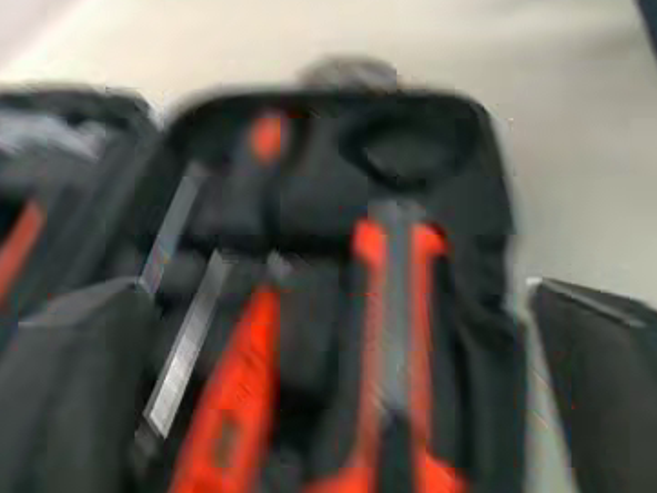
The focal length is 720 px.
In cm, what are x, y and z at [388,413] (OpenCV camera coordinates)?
(1.5, 4.4, 19.0)

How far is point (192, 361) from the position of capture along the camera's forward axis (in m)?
0.21

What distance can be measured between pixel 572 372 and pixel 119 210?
0.20 meters

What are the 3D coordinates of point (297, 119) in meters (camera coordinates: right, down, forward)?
(-0.014, -0.055, 0.317)

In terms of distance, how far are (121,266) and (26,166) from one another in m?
0.09

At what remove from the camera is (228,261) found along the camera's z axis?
0.24 m

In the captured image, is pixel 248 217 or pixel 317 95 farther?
pixel 317 95

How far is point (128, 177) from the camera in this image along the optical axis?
27.9 cm

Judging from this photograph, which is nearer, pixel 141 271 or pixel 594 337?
pixel 594 337

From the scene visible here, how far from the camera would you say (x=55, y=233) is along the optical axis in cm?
25.4

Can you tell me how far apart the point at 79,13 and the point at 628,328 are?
0.50 m

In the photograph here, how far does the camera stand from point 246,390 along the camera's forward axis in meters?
0.20

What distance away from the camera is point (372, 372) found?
20.1 cm

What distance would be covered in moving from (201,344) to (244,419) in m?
0.03

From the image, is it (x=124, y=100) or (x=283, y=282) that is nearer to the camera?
(x=283, y=282)

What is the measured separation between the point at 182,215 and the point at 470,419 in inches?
5.33

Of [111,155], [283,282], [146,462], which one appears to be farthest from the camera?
[111,155]

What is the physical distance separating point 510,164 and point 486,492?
7.02 inches

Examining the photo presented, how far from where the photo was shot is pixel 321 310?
0.735 ft

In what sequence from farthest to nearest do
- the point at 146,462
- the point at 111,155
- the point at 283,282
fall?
the point at 111,155 → the point at 283,282 → the point at 146,462

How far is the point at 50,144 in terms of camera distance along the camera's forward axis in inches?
12.23

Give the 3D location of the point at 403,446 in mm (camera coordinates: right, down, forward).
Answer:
(18, 51, 183)

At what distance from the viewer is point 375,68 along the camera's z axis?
1.277 feet
